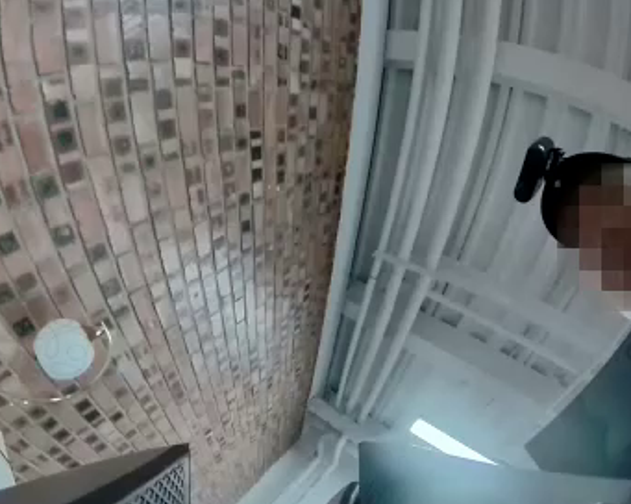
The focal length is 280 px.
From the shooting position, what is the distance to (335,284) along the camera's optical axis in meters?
1.787

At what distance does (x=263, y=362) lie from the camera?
4.650 feet

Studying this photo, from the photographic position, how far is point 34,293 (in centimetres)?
43.6

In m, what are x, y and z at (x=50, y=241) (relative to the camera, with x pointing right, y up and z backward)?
(-0.556, 0.048, -0.451)

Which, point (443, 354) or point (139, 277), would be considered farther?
point (443, 354)

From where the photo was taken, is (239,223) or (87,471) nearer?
(87,471)

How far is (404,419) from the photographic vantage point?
266.2 centimetres

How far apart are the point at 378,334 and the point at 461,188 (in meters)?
1.054

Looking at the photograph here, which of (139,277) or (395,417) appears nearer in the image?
(139,277)

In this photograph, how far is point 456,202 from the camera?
1305 mm

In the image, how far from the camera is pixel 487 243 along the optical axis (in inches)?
65.20

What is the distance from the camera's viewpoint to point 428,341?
181.3cm

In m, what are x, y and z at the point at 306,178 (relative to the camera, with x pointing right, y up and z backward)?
(-0.035, 0.299, -1.148)

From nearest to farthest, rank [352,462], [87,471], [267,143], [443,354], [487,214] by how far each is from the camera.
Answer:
1. [87,471]
2. [267,143]
3. [487,214]
4. [443,354]
5. [352,462]

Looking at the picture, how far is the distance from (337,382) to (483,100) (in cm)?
255.9

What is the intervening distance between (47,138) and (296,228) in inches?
36.93

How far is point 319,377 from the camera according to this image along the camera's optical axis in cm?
232.9

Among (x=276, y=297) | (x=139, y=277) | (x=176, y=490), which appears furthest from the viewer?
(x=276, y=297)

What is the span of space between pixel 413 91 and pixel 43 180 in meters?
1.361

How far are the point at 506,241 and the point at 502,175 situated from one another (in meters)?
0.391

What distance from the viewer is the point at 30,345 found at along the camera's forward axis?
1.437ft

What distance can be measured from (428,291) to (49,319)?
1.722 m

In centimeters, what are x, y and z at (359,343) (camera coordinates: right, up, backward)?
(33.8, -66.6, -198.4)
